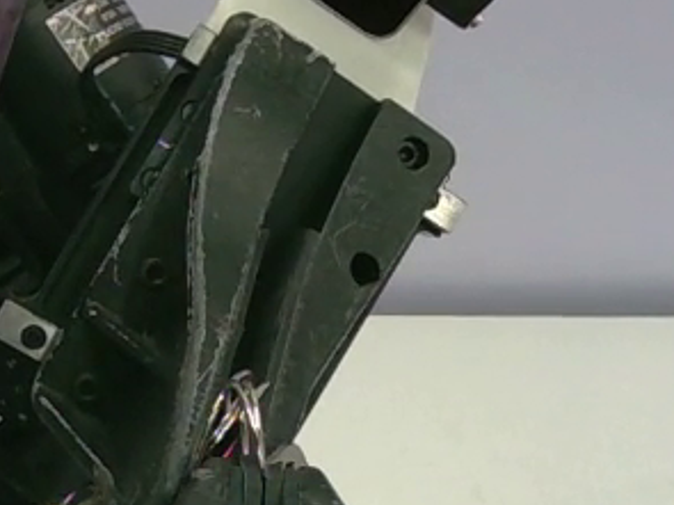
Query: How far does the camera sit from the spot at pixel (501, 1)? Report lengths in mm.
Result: 672
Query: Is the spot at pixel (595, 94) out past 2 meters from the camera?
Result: No.
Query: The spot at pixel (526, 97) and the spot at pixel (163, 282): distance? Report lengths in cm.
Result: 54.4
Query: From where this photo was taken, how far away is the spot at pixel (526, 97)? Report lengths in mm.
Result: 721
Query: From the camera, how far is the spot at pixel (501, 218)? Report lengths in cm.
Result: 77.8
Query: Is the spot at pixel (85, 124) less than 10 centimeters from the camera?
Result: No.
